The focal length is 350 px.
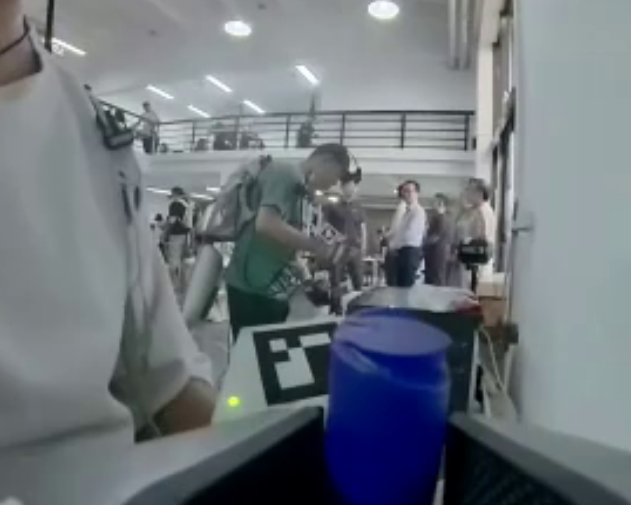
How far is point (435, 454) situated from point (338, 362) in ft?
0.115

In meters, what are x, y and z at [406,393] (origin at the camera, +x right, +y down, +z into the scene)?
(0.020, 0.033, 0.078)

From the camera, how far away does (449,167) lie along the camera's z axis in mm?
5107

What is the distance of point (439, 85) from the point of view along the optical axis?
16.738 feet

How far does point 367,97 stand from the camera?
5.506 m

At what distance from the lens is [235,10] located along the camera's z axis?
4.855 meters

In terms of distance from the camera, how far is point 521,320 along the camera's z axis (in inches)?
63.76

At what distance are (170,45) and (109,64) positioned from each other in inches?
53.42

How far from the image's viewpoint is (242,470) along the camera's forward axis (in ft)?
0.217

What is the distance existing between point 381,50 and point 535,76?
14.292 feet

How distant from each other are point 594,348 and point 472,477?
0.966 meters

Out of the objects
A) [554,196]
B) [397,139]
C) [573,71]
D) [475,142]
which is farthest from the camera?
[397,139]

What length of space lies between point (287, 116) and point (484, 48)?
3314 mm

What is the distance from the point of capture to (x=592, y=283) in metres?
0.783

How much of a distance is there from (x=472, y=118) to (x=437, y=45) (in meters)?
1.296

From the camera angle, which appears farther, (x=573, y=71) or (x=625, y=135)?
(x=573, y=71)

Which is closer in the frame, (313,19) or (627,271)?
(627,271)

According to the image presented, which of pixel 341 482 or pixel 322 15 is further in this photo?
pixel 322 15

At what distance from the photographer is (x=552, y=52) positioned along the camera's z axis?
1149 mm

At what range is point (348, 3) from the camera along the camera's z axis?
15.142 feet

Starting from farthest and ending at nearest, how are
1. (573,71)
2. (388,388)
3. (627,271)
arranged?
(573,71)
(627,271)
(388,388)

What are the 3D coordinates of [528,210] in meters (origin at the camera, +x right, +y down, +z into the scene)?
(1.085, -0.218, 1.598)

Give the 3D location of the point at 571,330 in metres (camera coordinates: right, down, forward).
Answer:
(0.791, 0.254, 0.921)
